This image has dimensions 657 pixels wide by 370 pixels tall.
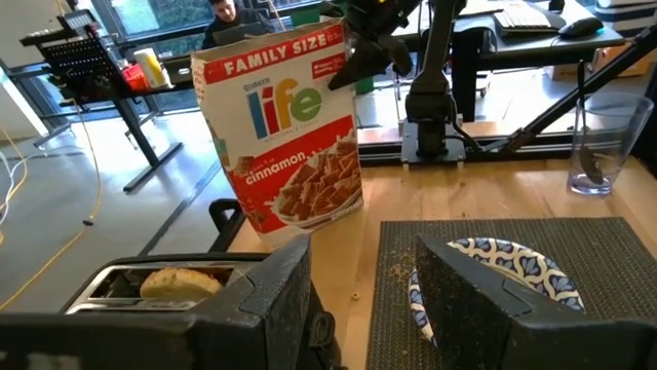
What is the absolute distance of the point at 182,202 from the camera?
2417mm

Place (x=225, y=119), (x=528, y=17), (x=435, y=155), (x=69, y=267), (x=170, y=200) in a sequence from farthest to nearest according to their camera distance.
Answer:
(x=170, y=200), (x=69, y=267), (x=528, y=17), (x=435, y=155), (x=225, y=119)

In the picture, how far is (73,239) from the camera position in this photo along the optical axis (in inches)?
90.91

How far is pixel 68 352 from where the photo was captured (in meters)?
0.037

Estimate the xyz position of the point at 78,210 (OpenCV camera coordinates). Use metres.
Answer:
(-2.025, 0.173, 2.630)

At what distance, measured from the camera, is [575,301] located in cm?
35.9

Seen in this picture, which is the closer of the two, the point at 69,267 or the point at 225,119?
the point at 225,119

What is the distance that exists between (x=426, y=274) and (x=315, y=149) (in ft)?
1.457

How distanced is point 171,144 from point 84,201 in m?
0.921

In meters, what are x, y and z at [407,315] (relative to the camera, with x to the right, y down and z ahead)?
(0.099, 0.165, 0.432)

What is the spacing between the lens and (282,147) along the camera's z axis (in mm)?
502

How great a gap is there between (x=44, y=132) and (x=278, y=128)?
489.6 centimetres

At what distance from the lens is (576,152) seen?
53.1cm

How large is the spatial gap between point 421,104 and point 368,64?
21.3 cm

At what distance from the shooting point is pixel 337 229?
1.934 ft

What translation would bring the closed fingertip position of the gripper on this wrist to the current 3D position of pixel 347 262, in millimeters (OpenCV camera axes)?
(15, 98, 415)

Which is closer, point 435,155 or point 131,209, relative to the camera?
point 435,155

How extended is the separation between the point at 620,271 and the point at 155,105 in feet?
13.881

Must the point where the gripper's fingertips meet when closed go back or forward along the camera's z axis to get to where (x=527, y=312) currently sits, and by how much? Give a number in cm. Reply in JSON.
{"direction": "back", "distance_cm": 5.1}

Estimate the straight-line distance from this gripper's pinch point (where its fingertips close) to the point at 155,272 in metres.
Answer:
0.278

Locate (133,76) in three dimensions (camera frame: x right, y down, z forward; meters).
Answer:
(-1.250, -0.708, 2.083)

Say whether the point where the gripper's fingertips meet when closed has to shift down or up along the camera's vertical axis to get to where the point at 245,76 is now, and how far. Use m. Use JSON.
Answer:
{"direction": "up", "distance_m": 0.162}

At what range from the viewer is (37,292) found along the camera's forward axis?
6.328 ft

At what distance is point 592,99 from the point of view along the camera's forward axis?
497 millimetres

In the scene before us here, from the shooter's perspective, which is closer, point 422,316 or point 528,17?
point 422,316

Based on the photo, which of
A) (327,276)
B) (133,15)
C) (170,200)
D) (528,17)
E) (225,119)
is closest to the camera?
(225,119)

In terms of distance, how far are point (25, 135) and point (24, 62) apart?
90.9 centimetres
